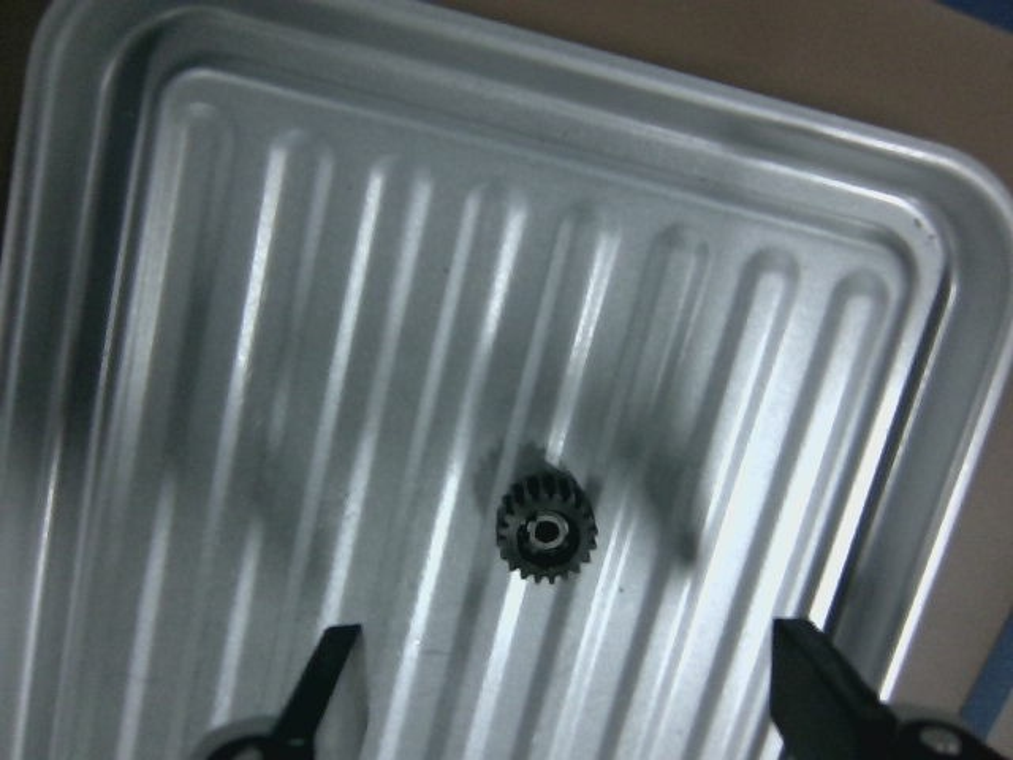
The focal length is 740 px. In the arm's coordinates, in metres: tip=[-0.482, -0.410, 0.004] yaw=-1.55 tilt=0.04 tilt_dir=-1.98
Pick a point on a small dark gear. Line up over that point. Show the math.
Small dark gear: pixel (546, 534)
Where the gripper would land: (559, 624)
Offset right in the image ~ -0.004 m
Offset up in the image ~ 0.024 m
Image right, in the arm's axes = (cos(yaw), sin(yaw)) = (cos(-1.55), sin(-1.55)) = (0.021, -1.000)
Image up, in the arm's axes = (-sin(yaw), cos(yaw)) = (1.000, 0.021)
Move = offset right * image right + offset up * image up = -0.004 * (0.021, -1.000) + 0.024 * (1.000, 0.021) = (0.024, 0.005) m
Target = tip + move = (-0.482, -0.410) + (0.024, 0.005) = (-0.458, -0.405) m
Distance to move = sqrt(0.024**2 + 0.005**2) = 0.025 m
Lined up already (within 0.02 m)? 0.025 >= 0.02, so no
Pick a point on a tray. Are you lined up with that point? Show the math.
Tray: pixel (239, 238)
Where the gripper would land: (559, 624)
Offset right in the image ~ -0.066 m
Offset up in the image ~ 0.088 m
Image right, in the arm's axes = (cos(yaw), sin(yaw)) = (cos(-1.55), sin(-1.55)) = (0.021, -1.000)
Image up, in the arm's axes = (-sin(yaw), cos(yaw)) = (1.000, 0.021)
Move = offset right * image right + offset up * image up = -0.066 * (0.021, -1.000) + 0.088 * (1.000, 0.021) = (0.087, 0.068) m
Target = tip + move = (-0.482, -0.410) + (0.087, 0.068) = (-0.395, -0.342) m
Distance to move = sqrt(0.087**2 + 0.068**2) = 0.110 m
Lined up (within 0.02 m)? 0.110 >= 0.02, so no
